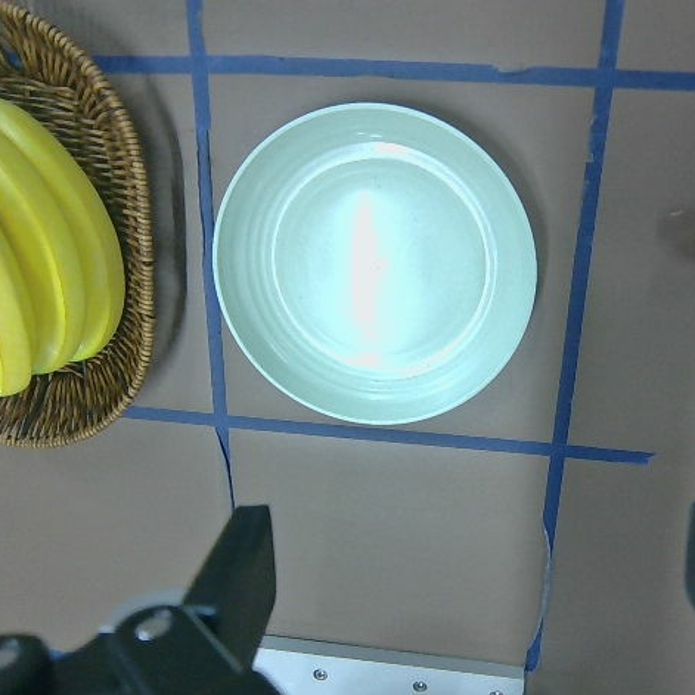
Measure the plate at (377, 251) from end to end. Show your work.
Physical size: about 19.7 cm
Opposite edges: (227, 190), (521, 337)
Size in pixels = sqrt((521 - 227)^2 + (337 - 190)^2) = 329 px
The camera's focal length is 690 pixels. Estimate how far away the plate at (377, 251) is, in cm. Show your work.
Distance = focal length * physical size / size in pixels = 690 * 19.7 / 329 = 41.3 cm
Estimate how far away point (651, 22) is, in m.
0.376
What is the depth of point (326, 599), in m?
0.535
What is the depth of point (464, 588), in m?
0.517
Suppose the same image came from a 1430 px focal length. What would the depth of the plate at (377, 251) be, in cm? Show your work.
Distance = focal length * physical size / size in pixels = 1430 * 19.7 / 329 = 85.6 cm
